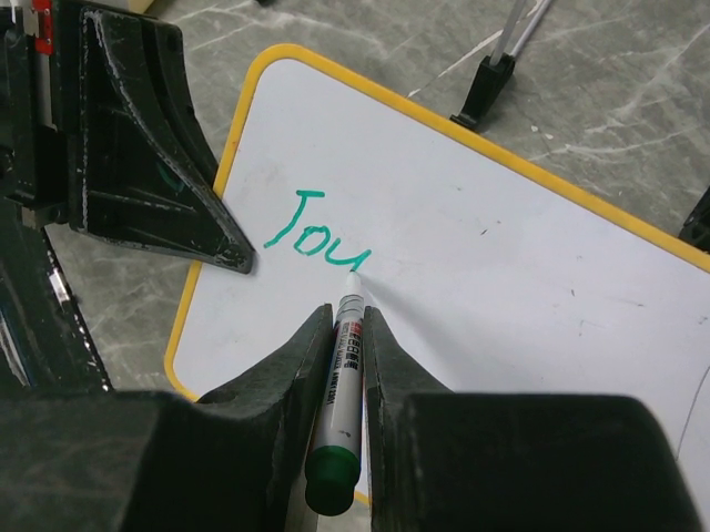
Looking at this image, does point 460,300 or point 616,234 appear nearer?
point 616,234

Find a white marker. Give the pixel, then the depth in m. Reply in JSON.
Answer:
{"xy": [342, 371], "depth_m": 0.109}

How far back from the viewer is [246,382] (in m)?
0.084

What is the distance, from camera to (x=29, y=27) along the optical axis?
0.537 ft

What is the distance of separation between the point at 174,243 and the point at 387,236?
0.349 ft

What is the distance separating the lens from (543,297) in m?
0.180

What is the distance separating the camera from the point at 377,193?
0.601ft

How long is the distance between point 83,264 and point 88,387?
9.8cm

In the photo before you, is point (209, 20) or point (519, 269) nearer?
point (519, 269)

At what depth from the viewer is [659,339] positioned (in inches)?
6.93

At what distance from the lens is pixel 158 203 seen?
0.671 feet

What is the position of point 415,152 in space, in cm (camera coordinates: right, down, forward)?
(2.1, -4.4, 17.3)

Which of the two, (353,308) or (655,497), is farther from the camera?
(353,308)

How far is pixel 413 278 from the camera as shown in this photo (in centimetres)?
19.2

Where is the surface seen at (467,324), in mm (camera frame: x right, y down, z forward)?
(46, 27, 193)

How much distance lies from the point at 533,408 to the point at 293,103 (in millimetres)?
171

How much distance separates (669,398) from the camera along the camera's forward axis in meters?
0.187

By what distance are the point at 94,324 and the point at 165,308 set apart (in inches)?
2.62
